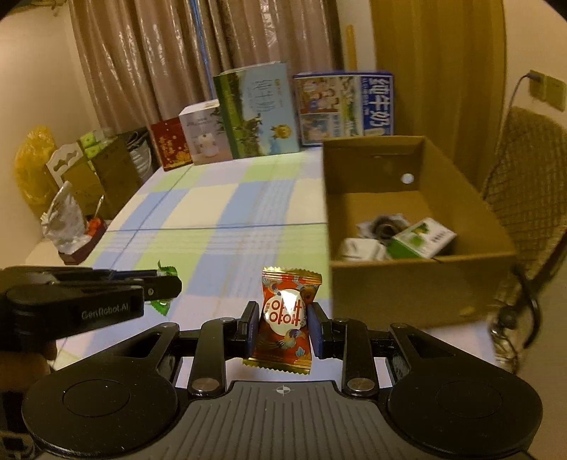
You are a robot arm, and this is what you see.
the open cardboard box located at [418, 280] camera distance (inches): 9.0
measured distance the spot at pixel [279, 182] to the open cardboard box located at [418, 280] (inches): 17.9
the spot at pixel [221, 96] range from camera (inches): 24.6
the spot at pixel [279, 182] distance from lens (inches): 24.5
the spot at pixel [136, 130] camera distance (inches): 57.4
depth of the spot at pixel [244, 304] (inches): 14.8
